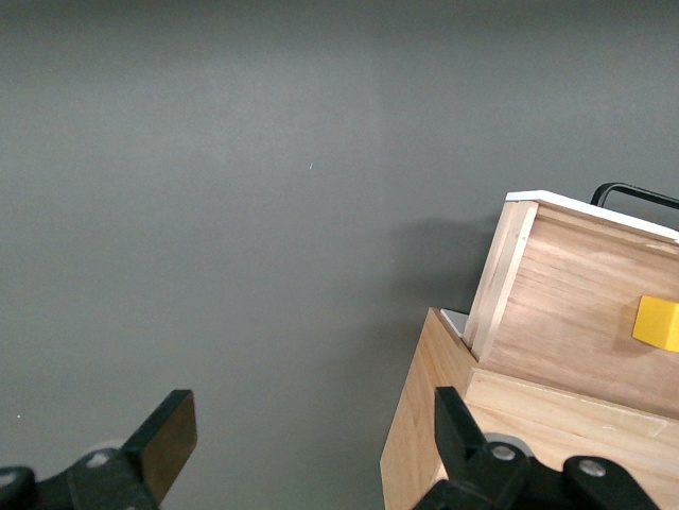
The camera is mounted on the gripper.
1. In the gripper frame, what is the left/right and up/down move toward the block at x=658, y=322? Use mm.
right 347 mm; down 29 mm
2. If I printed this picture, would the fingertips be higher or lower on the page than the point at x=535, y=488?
higher
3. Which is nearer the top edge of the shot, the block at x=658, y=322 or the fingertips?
the block at x=658, y=322
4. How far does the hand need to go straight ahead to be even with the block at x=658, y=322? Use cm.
27.0 cm
